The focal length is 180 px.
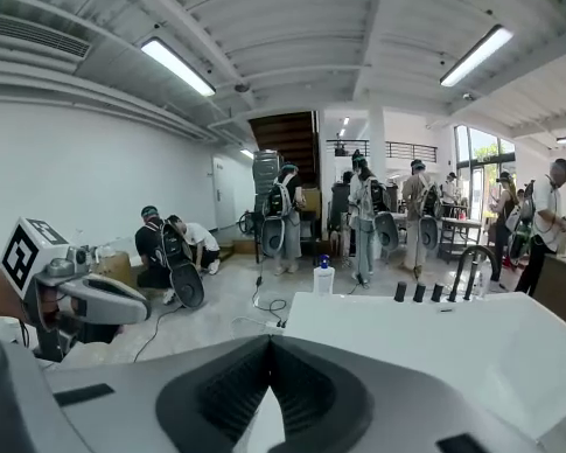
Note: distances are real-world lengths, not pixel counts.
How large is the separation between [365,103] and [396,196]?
1745 mm

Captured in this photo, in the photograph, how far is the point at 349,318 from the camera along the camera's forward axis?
635mm

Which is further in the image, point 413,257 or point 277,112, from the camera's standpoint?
point 277,112

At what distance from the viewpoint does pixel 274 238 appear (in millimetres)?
2170

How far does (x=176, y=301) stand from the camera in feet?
5.409

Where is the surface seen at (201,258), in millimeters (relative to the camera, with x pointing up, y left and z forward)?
(-476, 1261, 2529)

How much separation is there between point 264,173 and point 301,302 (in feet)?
10.034

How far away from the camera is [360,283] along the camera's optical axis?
208.8 centimetres

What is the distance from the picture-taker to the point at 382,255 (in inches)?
119.07

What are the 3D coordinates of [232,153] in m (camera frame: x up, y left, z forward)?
(2.405, 1.599, 5.524)

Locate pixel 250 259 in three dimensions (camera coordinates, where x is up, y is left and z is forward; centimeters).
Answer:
(-58.7, 58.2, 306.2)

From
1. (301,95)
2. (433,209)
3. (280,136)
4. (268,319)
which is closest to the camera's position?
(268,319)

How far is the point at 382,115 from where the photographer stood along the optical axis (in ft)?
8.716

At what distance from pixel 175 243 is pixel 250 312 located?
39.91 inches

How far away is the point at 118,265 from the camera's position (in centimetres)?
125.8

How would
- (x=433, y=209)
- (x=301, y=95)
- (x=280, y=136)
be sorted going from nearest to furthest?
(x=433, y=209) → (x=301, y=95) → (x=280, y=136)

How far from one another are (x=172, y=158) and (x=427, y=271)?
4.939 m

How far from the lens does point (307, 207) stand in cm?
311.6

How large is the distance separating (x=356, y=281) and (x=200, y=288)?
1895 millimetres

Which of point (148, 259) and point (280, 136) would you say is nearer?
point (148, 259)

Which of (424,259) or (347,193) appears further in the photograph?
(347,193)

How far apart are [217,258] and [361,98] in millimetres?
3642

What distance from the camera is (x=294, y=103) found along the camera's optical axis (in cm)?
285.0
